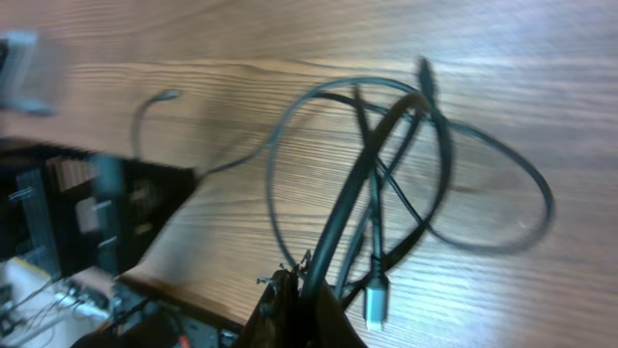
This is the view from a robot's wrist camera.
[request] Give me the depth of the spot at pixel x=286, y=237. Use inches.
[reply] About 15.4 inches.
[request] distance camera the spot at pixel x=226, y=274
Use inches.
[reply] About 17.8 inches.
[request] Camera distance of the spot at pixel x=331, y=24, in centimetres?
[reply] About 31.1 centimetres.
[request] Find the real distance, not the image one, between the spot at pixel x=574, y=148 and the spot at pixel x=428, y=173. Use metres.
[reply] About 0.113 metres.
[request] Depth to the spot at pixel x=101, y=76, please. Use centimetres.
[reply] About 47.8 centimetres.
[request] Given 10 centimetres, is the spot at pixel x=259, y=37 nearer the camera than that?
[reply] No.
